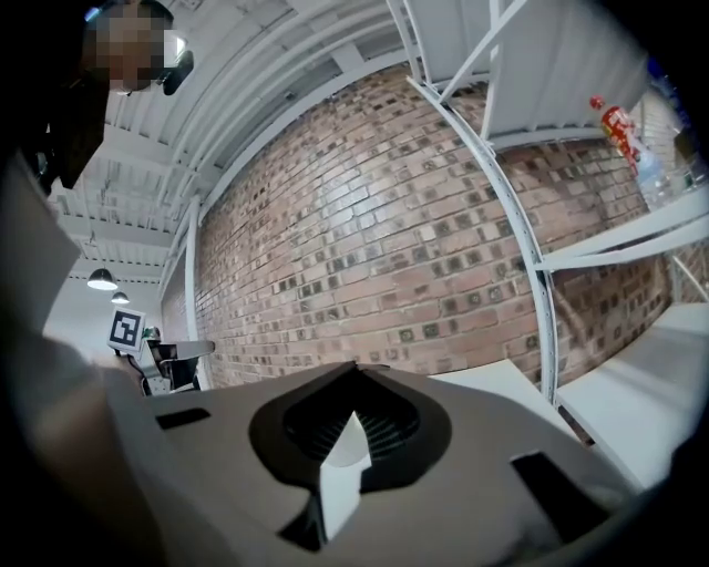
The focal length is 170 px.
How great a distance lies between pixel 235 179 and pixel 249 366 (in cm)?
152.5

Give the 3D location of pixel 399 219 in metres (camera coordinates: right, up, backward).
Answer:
(0.152, 0.210, -0.552)

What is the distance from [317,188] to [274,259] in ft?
1.37

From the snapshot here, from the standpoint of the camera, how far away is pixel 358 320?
597mm

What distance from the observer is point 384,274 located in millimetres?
565

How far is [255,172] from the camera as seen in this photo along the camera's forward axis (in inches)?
39.97

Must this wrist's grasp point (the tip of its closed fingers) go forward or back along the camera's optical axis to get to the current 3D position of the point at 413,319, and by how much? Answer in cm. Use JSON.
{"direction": "forward", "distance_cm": 40.8}

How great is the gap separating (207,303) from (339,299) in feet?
4.89

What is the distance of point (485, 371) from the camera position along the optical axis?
374 mm

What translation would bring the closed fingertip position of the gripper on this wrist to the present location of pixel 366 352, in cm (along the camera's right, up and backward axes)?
(4.6, -21.0, -47.1)

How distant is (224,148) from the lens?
1327mm

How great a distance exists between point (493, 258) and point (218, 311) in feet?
5.67

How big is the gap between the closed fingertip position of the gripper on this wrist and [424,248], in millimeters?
491

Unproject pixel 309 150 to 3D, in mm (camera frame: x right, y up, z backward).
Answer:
(-255, 725, -775)

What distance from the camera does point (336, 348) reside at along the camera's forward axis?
63.2cm

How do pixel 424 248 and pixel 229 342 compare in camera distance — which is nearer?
pixel 424 248

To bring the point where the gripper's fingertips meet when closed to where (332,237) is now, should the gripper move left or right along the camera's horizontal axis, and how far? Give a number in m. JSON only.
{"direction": "left", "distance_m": 0.085}

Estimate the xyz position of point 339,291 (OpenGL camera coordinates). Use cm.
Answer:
(-6.1, -4.4, -63.8)

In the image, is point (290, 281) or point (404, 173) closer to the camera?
point (404, 173)

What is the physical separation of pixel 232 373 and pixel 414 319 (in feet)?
4.60

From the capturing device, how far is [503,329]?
394mm

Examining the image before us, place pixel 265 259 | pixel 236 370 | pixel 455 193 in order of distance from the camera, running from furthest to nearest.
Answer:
1. pixel 236 370
2. pixel 265 259
3. pixel 455 193

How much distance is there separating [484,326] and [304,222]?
81.8 centimetres

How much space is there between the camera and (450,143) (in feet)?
1.55

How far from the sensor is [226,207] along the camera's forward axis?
1191 millimetres

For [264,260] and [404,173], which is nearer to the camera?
[404,173]

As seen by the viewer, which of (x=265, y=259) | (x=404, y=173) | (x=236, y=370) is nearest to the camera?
(x=404, y=173)
